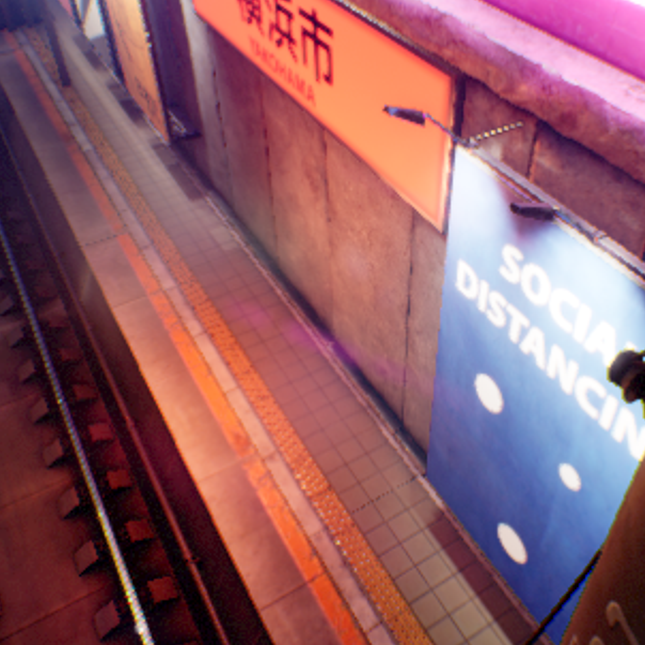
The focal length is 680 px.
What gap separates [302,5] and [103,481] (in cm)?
753

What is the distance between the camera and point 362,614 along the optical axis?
8263mm

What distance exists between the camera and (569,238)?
4164mm

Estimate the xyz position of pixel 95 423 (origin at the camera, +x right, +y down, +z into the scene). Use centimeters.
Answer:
(-368, 163, 1209)

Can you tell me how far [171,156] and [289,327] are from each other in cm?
629

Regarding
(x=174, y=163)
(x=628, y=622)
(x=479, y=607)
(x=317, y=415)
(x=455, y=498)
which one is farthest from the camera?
(x=174, y=163)

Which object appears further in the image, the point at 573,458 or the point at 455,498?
the point at 455,498

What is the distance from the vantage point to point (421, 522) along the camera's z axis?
901 cm

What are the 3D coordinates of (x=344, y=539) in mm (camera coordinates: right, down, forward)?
(345, 2715, 8927)

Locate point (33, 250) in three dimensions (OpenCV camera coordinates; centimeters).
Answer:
(-610, -162, 1554)

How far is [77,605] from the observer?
9.94m

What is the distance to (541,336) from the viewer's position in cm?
484

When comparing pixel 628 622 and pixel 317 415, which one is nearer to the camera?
pixel 628 622

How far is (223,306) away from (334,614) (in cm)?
564

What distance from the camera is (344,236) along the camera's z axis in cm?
920

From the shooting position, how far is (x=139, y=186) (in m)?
14.9

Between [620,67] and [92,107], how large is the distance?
617 inches

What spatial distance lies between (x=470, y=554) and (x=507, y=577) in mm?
1740

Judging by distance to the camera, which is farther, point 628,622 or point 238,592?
point 238,592

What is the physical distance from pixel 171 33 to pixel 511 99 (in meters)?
10.0

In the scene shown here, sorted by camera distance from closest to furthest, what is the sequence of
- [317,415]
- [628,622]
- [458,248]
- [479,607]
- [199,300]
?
[628,622] → [458,248] → [479,607] → [317,415] → [199,300]

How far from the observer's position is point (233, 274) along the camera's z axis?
12.7 meters

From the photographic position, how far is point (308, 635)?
8164 millimetres
